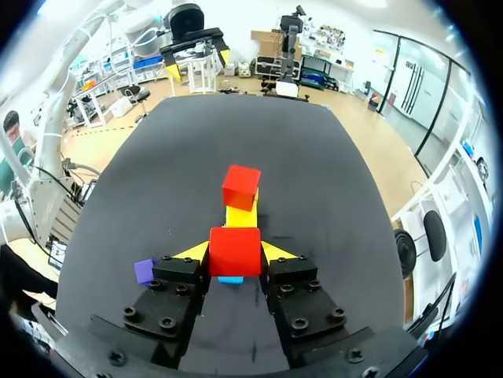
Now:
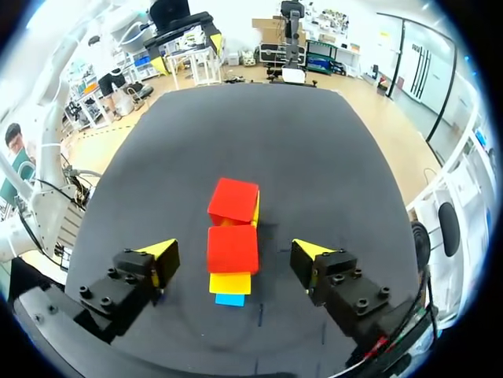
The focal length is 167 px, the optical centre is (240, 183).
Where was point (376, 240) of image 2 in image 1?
[359, 235]
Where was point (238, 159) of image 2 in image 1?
[235, 161]
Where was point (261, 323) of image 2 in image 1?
[257, 303]
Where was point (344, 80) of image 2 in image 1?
[336, 96]
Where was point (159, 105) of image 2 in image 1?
[161, 108]
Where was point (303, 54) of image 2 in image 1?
[298, 69]
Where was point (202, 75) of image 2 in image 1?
[198, 84]
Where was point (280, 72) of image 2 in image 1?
[274, 85]
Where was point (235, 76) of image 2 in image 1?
[230, 87]
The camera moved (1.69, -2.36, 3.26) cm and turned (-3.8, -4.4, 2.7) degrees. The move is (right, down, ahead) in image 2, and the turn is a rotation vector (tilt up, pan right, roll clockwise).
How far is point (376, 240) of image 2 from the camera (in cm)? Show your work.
In image 1: (359, 235)
Lens distortion: too large to triangulate
Estimated depth ≈ 18.4 cm
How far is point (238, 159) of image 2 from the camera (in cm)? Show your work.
In image 1: (235, 161)
Lens distortion: small
With the camera's turn undone = (235, 161) rotated by (3.8, 4.4, -2.7) degrees = (247, 150)
Disparity in x = 247 - 238 = 9 px, too small to triangulate
Estimated depth ≈ 29.6 cm
